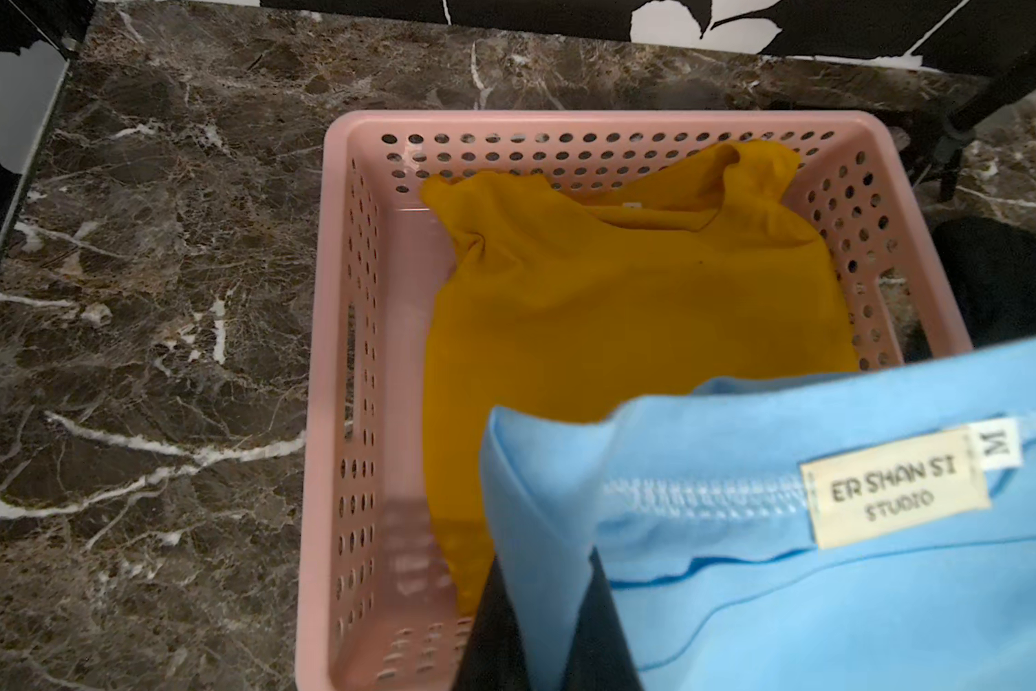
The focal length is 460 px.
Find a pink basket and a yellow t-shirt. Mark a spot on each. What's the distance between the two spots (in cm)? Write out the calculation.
Pink basket: pixel (382, 630), depth ≈ 23.2 cm
Yellow t-shirt: pixel (653, 288), depth ≈ 29.7 cm
Gap across the image ≈ 22.1 cm
Depth gap = 29.7 - 23.2 = 6.5 cm
Straight-line distance = √(gap across the image² + depth gap²) = √(22.1² + 6.5²) = 23.0 cm
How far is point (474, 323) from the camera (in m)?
0.278
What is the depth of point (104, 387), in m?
0.266
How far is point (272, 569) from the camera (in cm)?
24.8
